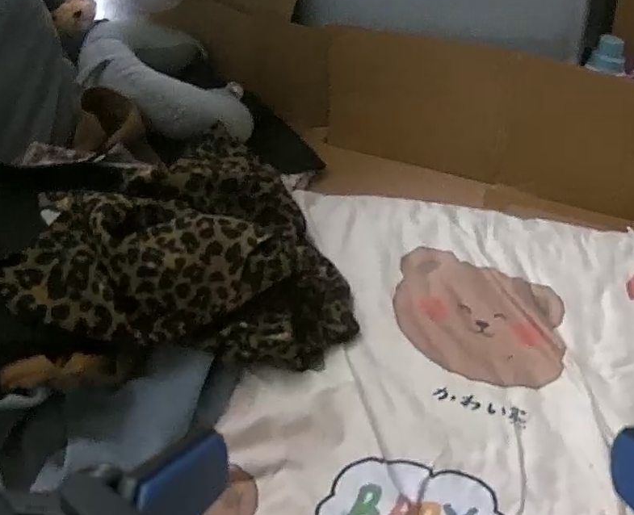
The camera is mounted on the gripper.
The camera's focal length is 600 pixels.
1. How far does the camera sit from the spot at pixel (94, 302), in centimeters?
approximately 52.7 cm
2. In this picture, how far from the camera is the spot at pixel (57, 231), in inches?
approximately 21.1 in
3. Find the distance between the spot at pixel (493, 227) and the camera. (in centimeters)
approximately 79.0 cm
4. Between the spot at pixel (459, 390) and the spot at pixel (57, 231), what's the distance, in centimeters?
approximately 43.5 cm
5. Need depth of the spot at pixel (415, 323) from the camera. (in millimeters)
approximately 672 mm
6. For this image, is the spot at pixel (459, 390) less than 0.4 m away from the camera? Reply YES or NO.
NO
